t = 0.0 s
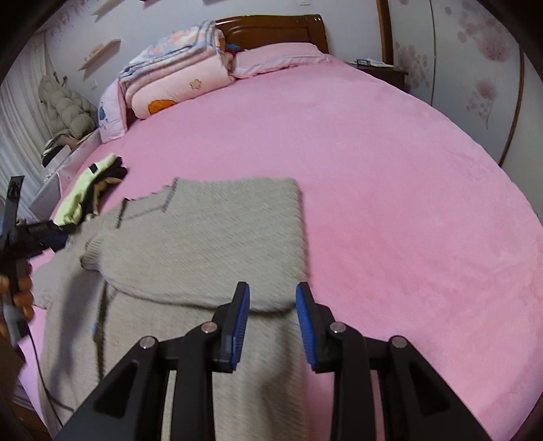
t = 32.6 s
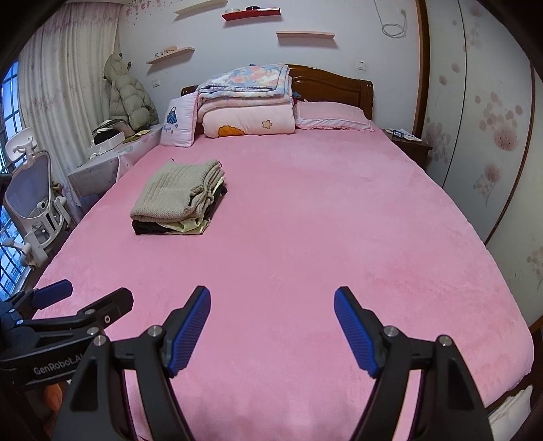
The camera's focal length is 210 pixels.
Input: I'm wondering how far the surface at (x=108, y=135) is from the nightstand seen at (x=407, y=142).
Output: About 2.431 metres apart.
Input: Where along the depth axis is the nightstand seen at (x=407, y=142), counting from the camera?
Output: 1.350 metres or so.
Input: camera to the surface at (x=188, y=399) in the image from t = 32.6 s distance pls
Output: About 0.233 metres.
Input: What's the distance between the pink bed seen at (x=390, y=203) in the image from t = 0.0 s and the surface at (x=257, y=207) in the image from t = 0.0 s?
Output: Straight line: 0.171 metres.
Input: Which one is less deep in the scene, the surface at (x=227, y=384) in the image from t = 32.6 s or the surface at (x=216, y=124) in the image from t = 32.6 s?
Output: That's the surface at (x=227, y=384) in the image from t = 32.6 s.
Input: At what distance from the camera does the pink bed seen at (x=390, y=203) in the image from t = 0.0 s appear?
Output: Maybe 0.233 metres.
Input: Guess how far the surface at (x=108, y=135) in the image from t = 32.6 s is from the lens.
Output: Close to 1.121 metres.
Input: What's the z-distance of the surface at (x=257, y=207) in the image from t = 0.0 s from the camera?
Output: 0.255 metres or so.
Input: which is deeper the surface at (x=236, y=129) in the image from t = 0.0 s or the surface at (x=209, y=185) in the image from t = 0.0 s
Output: My answer is the surface at (x=236, y=129) in the image from t = 0.0 s.
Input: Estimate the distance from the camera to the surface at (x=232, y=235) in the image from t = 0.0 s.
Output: I'd estimate 0.236 metres.
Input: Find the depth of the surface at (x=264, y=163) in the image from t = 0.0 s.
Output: It's about 0.342 metres away.
